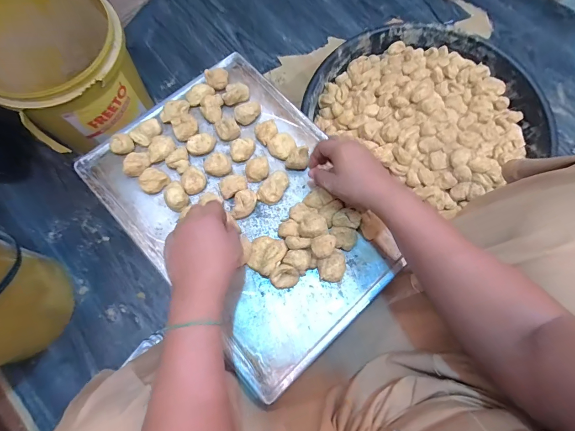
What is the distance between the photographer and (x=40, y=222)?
30.93 inches

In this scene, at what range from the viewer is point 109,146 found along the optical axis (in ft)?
1.627

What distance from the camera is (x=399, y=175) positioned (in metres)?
0.704

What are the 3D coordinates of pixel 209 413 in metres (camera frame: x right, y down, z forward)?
(-0.068, 0.173, 0.282)

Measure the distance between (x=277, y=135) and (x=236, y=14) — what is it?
2.281 ft

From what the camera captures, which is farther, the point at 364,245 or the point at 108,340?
the point at 108,340

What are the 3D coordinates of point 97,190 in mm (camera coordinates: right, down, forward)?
(-283, -37, 481)

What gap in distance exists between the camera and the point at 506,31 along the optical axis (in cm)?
100.1

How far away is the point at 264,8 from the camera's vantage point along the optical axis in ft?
3.226

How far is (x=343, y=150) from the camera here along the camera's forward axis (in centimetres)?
40.9

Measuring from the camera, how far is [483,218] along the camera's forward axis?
46.9 cm

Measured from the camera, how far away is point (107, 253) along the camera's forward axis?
2.618 feet

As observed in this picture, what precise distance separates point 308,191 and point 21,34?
0.658 meters

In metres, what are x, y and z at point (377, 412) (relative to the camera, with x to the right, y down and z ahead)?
(0.113, 0.247, 0.404)

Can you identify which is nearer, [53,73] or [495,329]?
[495,329]

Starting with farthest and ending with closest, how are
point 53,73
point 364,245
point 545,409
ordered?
point 53,73
point 364,245
point 545,409

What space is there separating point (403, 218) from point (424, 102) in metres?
0.465

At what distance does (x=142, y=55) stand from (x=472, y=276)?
981 mm

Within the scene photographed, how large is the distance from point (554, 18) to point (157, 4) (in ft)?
3.978

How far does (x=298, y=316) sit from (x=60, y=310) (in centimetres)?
58.1

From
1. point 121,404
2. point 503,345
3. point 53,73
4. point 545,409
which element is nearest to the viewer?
point 545,409

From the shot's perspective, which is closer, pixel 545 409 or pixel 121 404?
pixel 545 409

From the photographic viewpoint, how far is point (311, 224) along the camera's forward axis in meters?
0.439
